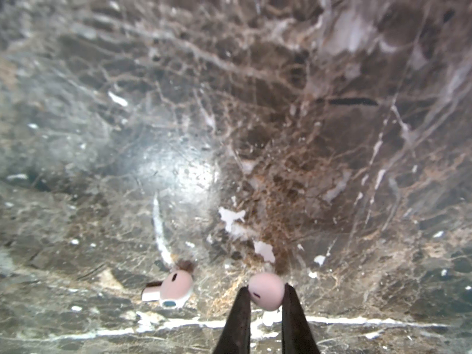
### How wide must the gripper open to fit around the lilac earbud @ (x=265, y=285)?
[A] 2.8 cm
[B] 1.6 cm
B

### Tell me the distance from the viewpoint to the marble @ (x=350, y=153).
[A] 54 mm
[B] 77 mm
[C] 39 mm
B

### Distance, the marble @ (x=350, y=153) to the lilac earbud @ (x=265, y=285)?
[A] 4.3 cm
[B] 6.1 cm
B

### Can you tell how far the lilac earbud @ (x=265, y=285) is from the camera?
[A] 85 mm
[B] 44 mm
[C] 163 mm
A

